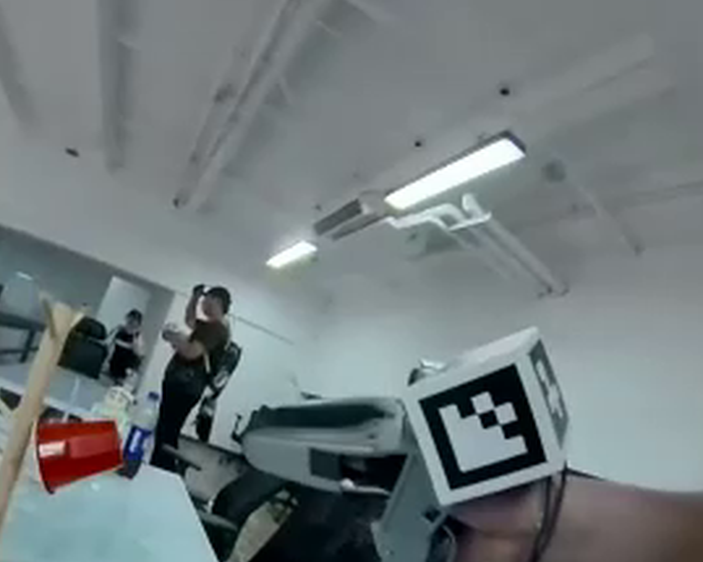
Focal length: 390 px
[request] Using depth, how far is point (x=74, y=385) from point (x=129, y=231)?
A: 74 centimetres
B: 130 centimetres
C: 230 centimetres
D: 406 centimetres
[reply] D: 406 centimetres
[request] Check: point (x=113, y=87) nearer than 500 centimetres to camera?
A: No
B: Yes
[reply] B: Yes
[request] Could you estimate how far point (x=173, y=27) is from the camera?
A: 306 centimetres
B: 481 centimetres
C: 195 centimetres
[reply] A: 306 centimetres
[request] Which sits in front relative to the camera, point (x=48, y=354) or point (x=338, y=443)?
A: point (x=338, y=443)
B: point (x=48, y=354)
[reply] A: point (x=338, y=443)
